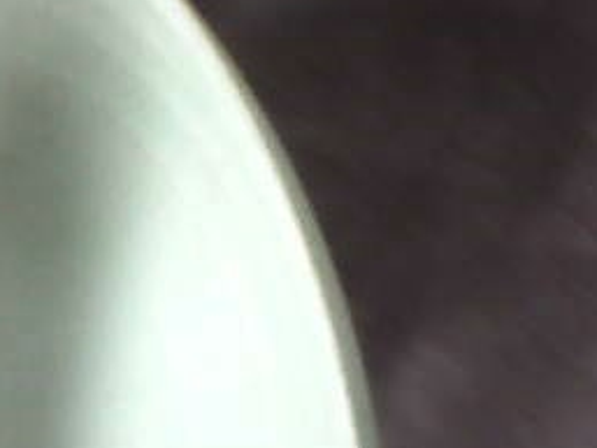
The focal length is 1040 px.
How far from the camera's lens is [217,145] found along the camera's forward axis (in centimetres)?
13.9

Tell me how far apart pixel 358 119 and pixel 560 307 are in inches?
2.50

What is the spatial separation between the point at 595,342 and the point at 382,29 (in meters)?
0.087

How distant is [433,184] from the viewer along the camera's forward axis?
0.225m

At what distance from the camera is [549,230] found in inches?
8.32

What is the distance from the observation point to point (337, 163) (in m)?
0.236

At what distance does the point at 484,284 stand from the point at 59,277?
88mm

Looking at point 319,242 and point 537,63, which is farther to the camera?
point 537,63

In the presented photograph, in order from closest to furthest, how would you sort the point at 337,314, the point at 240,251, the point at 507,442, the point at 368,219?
the point at 337,314, the point at 240,251, the point at 507,442, the point at 368,219

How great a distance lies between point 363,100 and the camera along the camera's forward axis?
23.7 cm

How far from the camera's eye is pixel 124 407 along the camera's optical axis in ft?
0.518

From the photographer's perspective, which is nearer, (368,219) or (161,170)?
(161,170)

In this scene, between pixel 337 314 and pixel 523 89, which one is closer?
pixel 337 314

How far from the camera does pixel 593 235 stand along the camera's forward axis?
0.680 feet

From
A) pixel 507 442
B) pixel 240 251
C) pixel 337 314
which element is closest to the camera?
pixel 337 314

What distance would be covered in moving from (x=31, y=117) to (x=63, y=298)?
0.029 m

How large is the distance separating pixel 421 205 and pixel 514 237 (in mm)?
22

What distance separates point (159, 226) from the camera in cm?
15.4

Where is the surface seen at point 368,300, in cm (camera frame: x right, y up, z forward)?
(1.5, -1.7, 22.5)

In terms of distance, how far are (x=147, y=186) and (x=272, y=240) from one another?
3.6 cm

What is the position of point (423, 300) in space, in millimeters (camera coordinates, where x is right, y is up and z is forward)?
(27, -16, 219)

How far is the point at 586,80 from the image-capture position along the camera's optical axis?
0.215m

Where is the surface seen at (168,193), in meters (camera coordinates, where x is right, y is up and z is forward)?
(-0.019, 0.004, 0.152)
